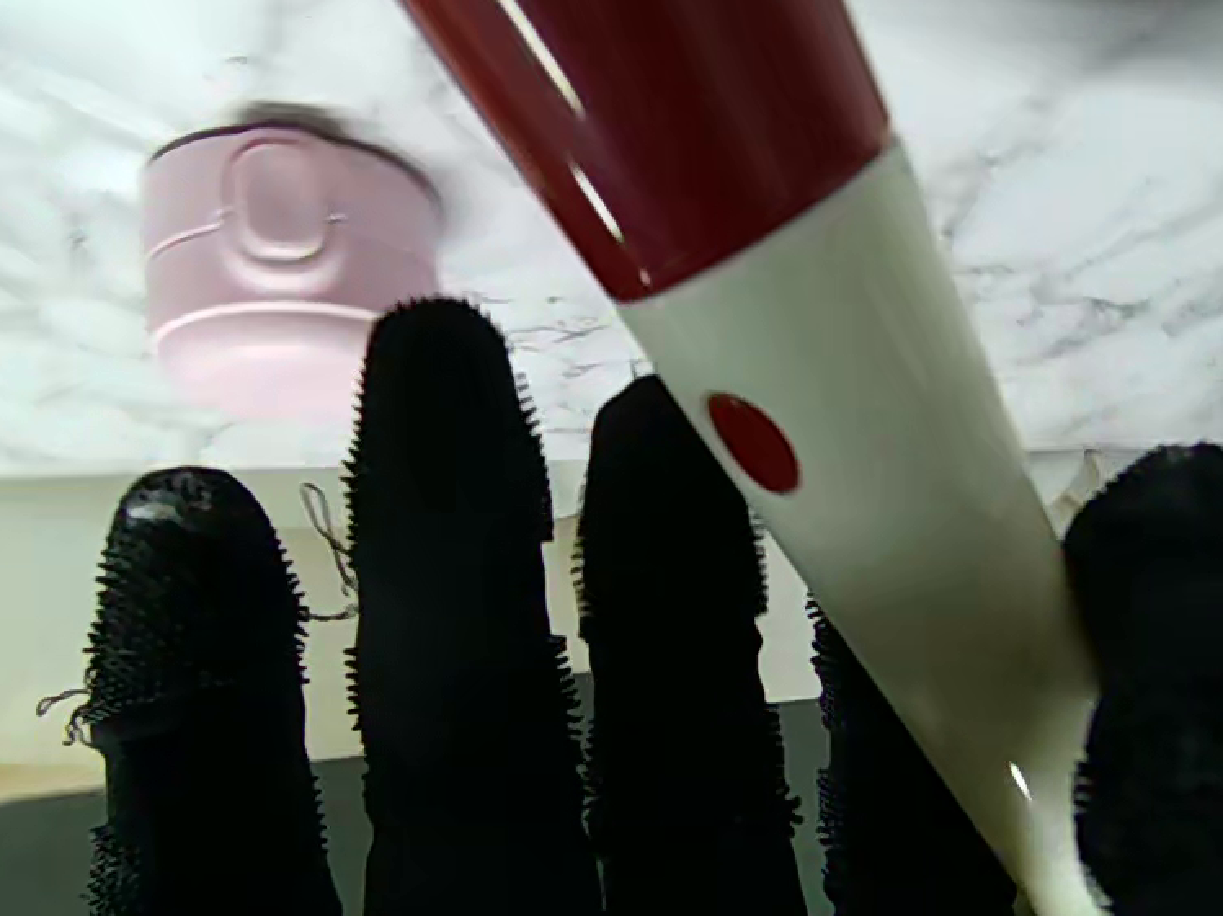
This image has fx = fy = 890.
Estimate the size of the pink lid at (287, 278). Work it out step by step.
Actual size ≈ 6.5 cm
Edge pixels: (283, 417), (293, 126)
Apparent size = sqrt((293 - 283)^2 + (417 - 126)^2) = 291 px
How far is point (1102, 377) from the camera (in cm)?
44.5
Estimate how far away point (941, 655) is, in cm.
8.3
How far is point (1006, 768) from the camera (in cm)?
8.8
